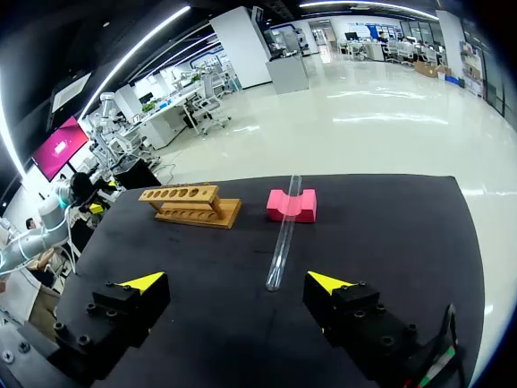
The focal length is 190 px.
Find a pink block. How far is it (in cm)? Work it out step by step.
Position in the image: (301, 206)
Opposite edges: (266, 205), (316, 205)
Size in the image = 316 - 266 = 50 px
Actual size ≈ 8.2 cm
Distance from the camera = focal length × actual size / size in the image = 190 × 8.2 / 50 = 31.2 cm
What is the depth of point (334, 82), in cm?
289.7
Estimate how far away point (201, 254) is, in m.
0.35
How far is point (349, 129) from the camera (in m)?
1.82
